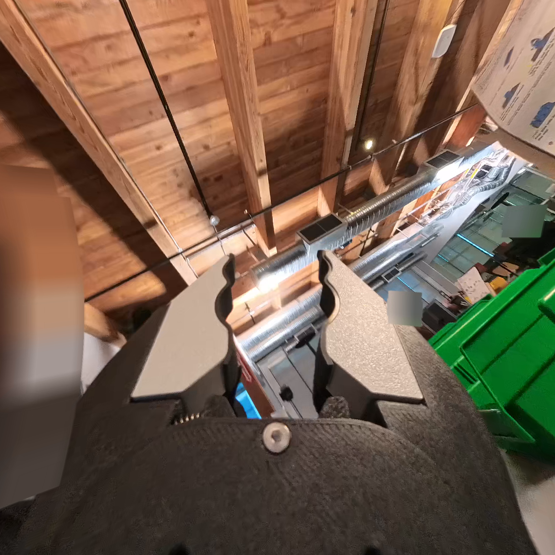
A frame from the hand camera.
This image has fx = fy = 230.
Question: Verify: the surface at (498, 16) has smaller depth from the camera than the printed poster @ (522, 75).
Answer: no

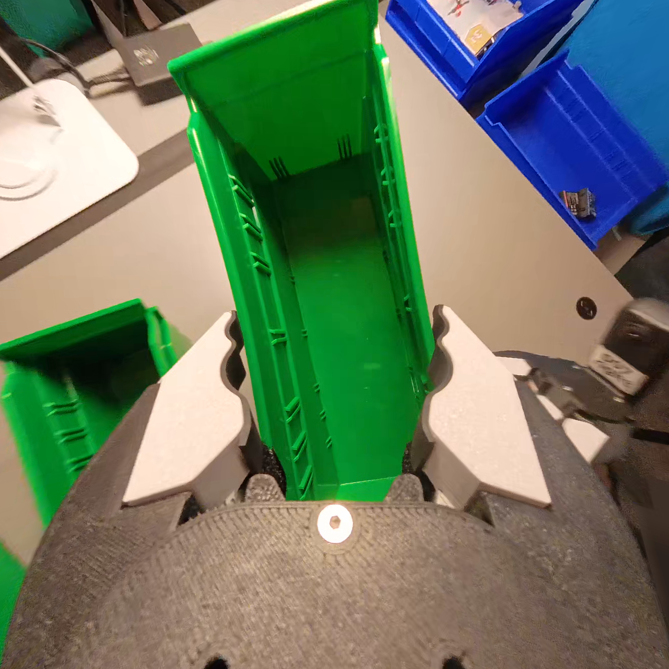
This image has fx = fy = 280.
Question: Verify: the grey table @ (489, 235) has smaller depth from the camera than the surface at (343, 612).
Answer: no

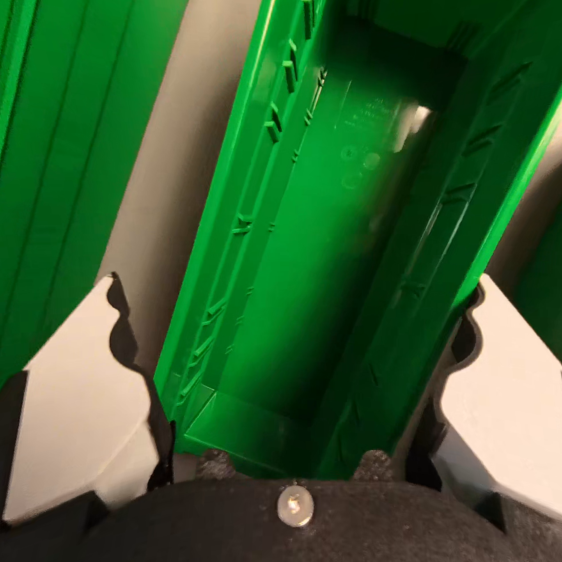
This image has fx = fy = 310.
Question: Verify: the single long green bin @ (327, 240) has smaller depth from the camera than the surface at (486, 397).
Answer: no

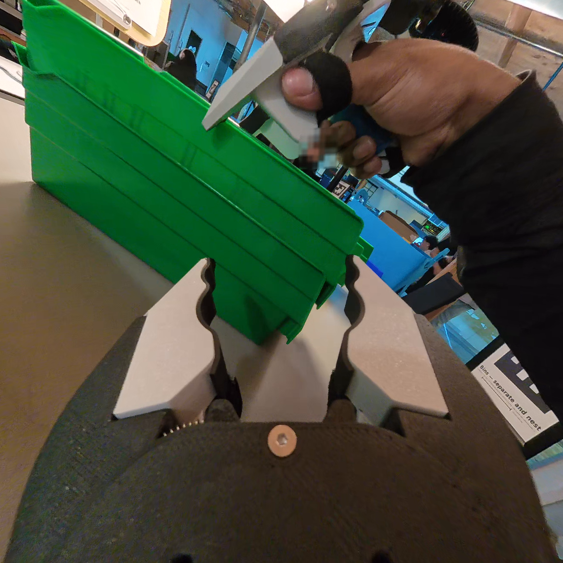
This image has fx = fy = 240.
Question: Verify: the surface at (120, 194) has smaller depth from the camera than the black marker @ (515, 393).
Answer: yes

